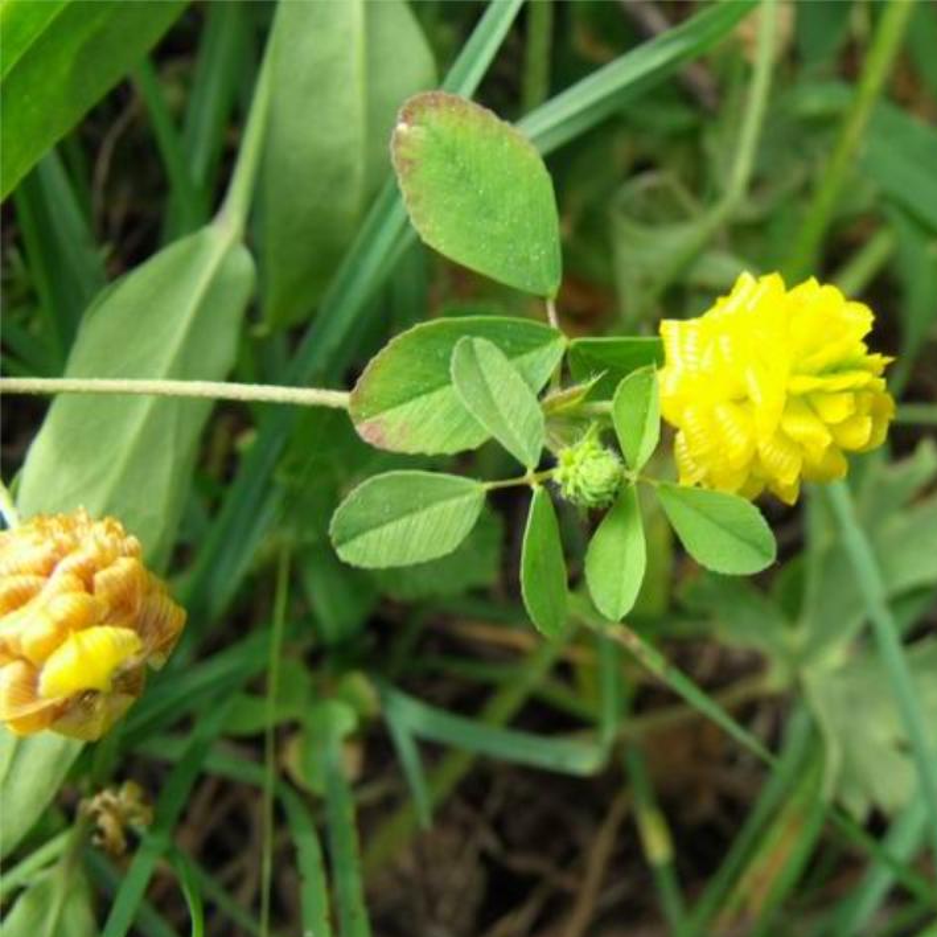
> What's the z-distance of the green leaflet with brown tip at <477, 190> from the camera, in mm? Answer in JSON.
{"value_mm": 137}
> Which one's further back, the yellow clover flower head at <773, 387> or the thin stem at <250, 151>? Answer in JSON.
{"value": "thin stem"}
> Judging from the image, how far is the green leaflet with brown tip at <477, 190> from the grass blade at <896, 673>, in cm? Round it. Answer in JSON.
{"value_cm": 6}
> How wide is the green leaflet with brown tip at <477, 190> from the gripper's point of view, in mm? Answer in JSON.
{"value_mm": 8}
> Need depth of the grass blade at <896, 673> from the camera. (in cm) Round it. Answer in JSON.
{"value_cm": 18}
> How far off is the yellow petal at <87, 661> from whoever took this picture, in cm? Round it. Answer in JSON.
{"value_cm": 12}
